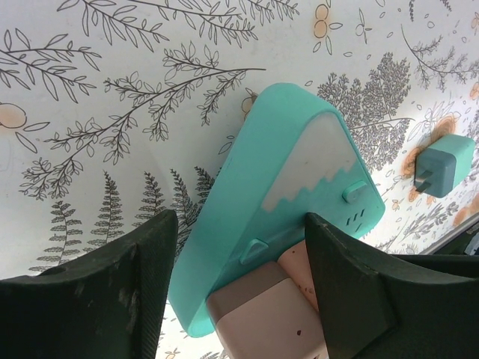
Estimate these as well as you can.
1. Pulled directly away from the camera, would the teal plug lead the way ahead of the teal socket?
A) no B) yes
B
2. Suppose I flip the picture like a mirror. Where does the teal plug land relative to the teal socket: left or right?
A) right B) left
B
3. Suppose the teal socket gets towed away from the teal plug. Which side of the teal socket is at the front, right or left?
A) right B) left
B
